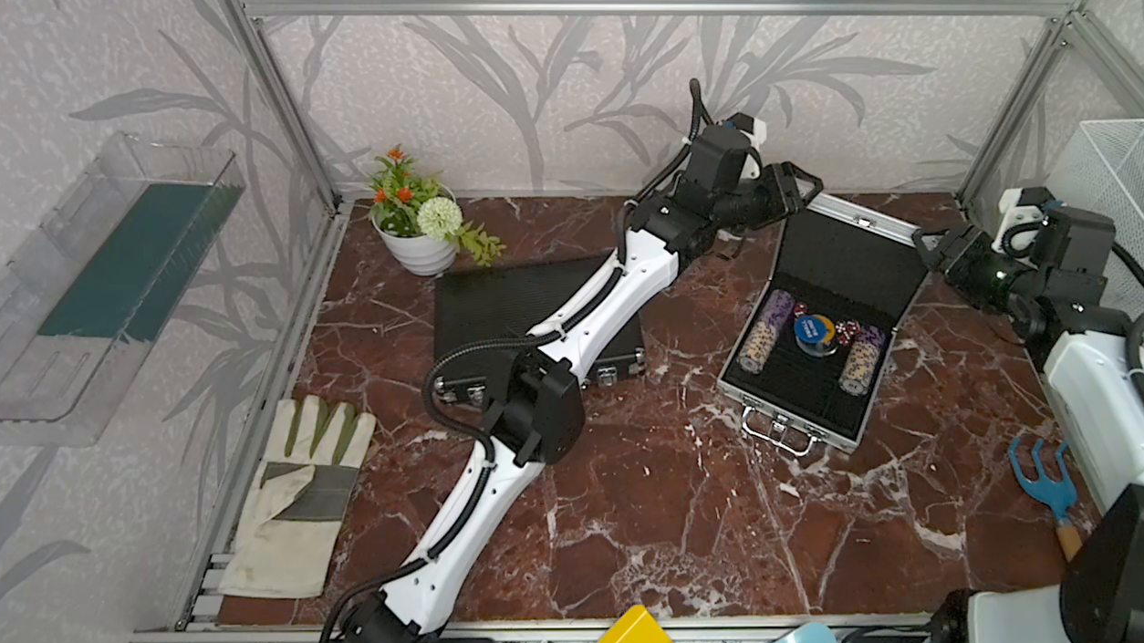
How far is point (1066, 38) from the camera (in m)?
0.98
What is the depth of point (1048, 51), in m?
1.01
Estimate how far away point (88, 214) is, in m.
0.72
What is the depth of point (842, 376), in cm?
96.5
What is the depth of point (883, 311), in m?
1.00
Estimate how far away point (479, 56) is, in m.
1.05
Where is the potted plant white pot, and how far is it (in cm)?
(419, 219), 99.5 cm
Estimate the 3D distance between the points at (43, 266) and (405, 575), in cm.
47.0
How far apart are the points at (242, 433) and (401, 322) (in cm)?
27.4
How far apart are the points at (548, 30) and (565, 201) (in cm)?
32.1
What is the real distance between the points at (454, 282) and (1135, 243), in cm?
89.9
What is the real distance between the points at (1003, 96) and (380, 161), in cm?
101.2
